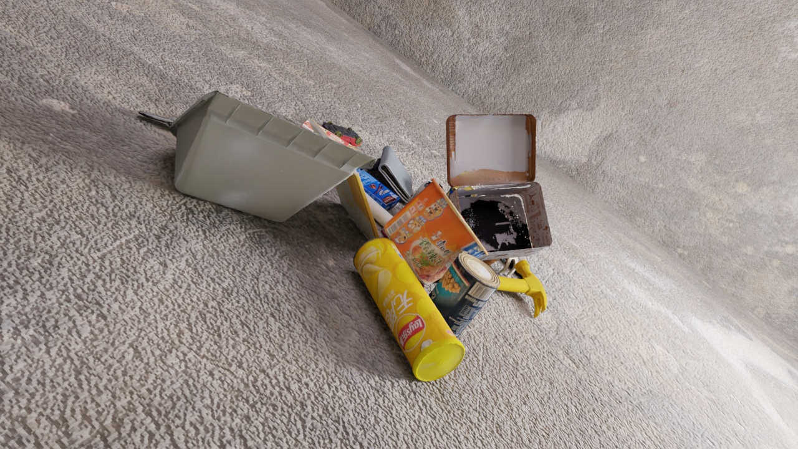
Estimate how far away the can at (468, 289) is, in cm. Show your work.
Opposite edges: (489, 265), (445, 321)
Real size parallel to the image plane ≈ 10.4 cm
Size in the image = √((489 - 445)² + (321 - 265)²) = 71 px
Focal length ≈ 570 px
Distance from the camera = focal length · real size / size in the image = 570 · 10.4 / 71 = 83.5 cm
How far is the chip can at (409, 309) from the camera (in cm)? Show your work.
Opposite edges: (371, 239), (446, 375)
Real size parallel to the image plane ≈ 21.1 cm
Size in the image = √((446 - 371)² + (375 - 239)²) = 155 px
Distance from the camera = focal length · real size / size in the image = 570 · 21.1 / 155 = 77.6 cm
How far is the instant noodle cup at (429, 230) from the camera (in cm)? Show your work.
Opposite edges: (430, 180), (484, 256)
Real size parallel to the image plane ≈ 14.9 cm
Size in the image = √((484 - 430)² + (256 - 180)²) = 93 px
Distance from the camera = focal length · real size / size in the image = 570 · 14.9 / 93 = 91.3 cm
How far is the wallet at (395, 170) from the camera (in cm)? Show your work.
Opposite edges: (381, 153), (411, 198)
Real size parallel to the image plane ≈ 11.7 cm
Size in the image = √((411 - 381)² + (198 - 153)²) = 54 px
Distance from the camera = focal length · real size / size in the image = 570 · 11.7 / 54 = 123.5 cm
